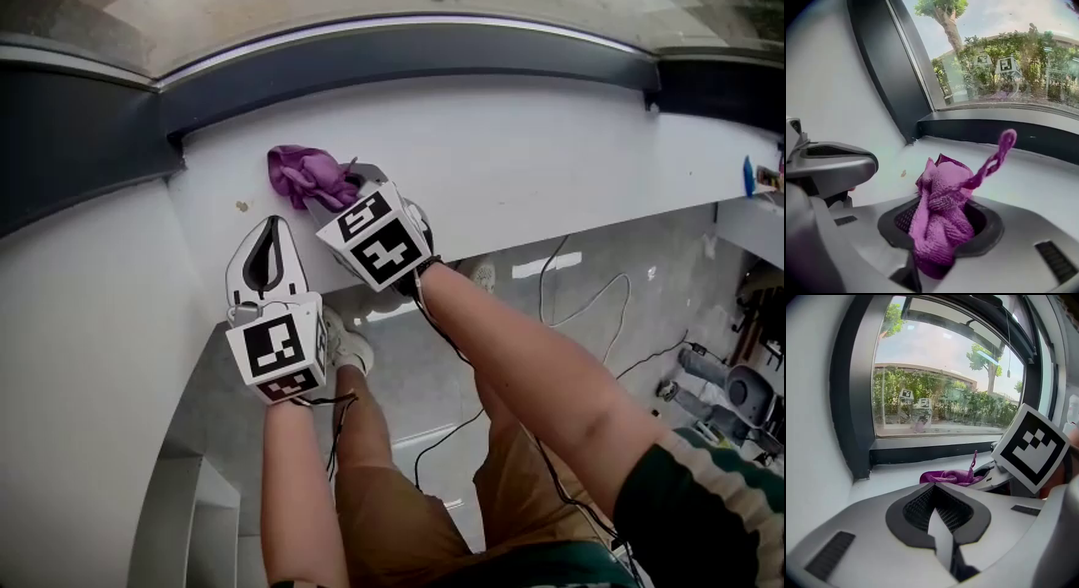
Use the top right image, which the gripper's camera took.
The depth of the spot at x=923, y=147 is 23.3 cm.
Between the spot at x=1014, y=186 and the spot at x=865, y=123, the one closer to the camera is the spot at x=1014, y=186.
The depth at the spot at x=901, y=93 is 20.6 cm.
